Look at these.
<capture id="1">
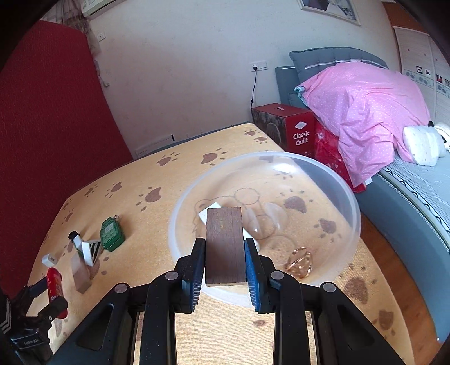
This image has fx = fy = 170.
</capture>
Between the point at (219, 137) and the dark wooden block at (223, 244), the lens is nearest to the dark wooden block at (223, 244).
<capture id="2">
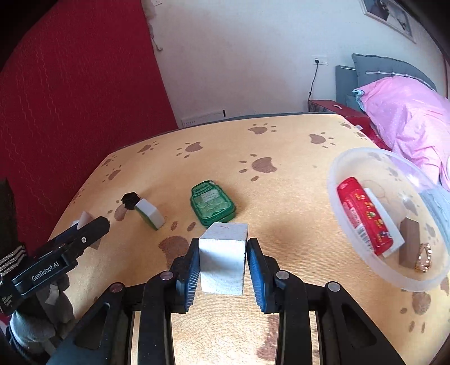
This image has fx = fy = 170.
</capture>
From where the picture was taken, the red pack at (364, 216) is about 0.131 m away.
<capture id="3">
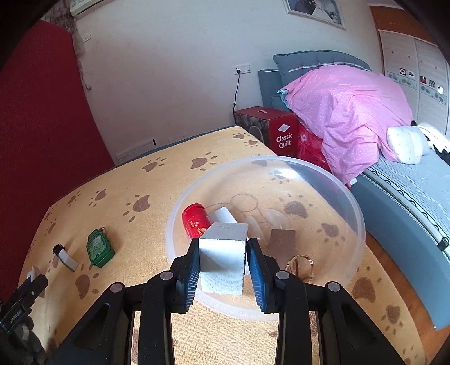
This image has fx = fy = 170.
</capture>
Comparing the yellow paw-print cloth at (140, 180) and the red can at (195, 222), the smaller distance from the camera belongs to the red can.
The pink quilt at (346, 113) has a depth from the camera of 0.730 m.
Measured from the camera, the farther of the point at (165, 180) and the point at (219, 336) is the point at (165, 180).
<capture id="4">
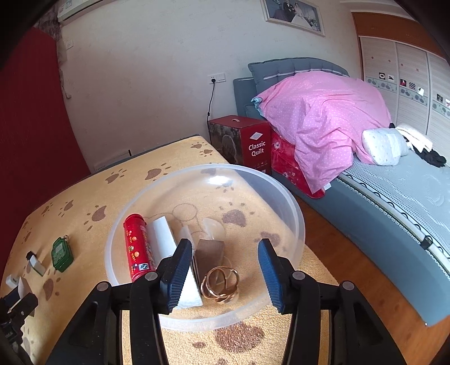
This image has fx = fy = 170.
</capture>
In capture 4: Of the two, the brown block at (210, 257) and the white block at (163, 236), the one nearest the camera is the brown block.
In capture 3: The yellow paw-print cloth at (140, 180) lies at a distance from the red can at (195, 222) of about 0.237 m.
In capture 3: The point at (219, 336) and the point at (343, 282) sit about 0.119 m from each other.
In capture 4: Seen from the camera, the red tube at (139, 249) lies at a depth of 0.155 m.
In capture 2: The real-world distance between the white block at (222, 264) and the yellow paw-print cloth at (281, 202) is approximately 0.128 m.
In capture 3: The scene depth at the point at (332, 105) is 0.806 m.
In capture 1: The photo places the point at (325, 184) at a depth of 0.220 m.
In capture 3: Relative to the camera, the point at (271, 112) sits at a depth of 1.224 m.
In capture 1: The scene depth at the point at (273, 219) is 0.213 m.
